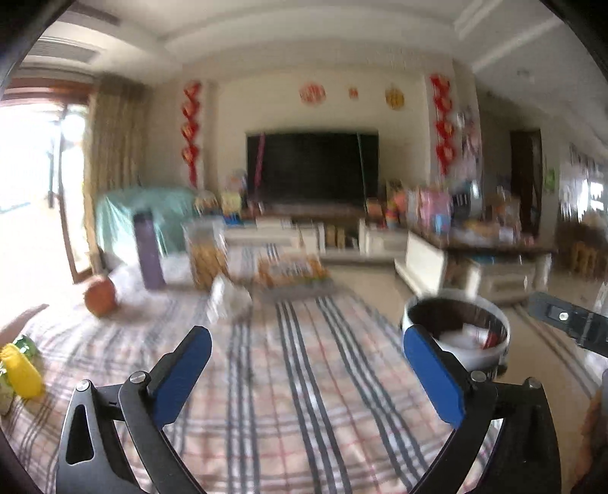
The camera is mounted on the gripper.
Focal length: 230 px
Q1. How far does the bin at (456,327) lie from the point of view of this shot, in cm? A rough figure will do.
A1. around 40 cm

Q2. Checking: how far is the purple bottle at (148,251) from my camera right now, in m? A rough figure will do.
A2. around 0.47 m

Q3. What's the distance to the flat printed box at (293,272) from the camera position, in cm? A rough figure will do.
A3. around 54 cm

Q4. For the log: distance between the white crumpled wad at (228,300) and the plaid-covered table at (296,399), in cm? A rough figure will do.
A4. around 21 cm

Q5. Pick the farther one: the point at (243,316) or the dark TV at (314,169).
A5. the dark TV at (314,169)

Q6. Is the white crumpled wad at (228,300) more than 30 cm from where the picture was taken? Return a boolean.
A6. true

